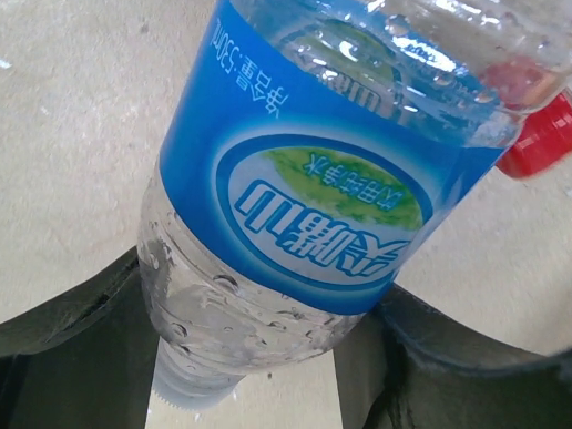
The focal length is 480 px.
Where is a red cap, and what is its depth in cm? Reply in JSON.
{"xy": [553, 134], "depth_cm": 12.3}
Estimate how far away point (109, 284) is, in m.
0.10
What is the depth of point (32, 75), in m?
0.17
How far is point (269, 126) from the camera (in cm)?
7.7
